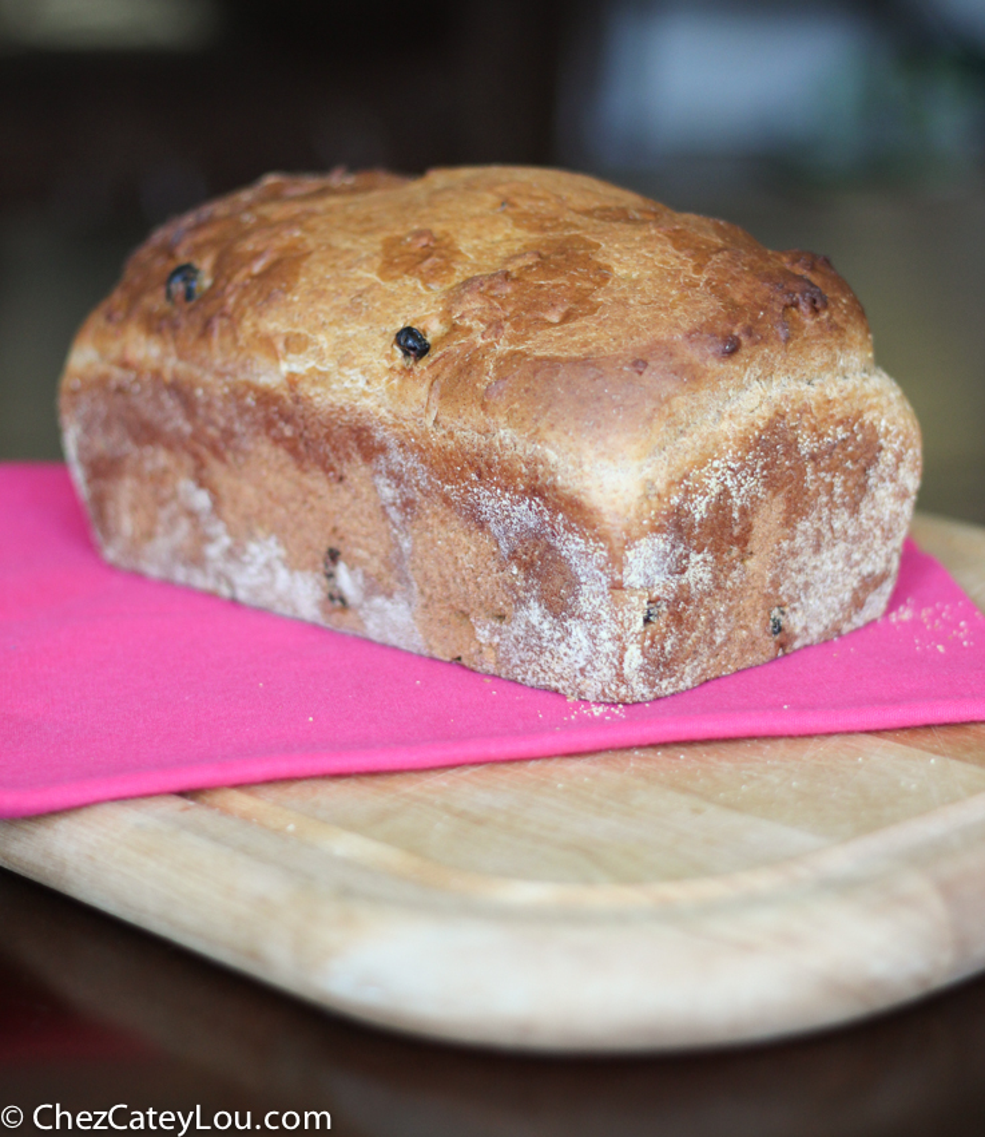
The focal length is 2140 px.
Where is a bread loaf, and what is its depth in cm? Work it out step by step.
Position in the image: (495, 428)
Opposite edges: (67, 368), (916, 488)
Span in pixels = √((916 − 67)² + (488 − 368)²) = 857 px
Actual span ≈ 20.0 cm
Distance from the camera = focal length × actual span ÷ span in pixels = 2140 × 20.0 ÷ 857 = 49.9 cm
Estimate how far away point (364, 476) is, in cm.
51.1
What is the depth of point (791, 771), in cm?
44.1
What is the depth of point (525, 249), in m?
0.50
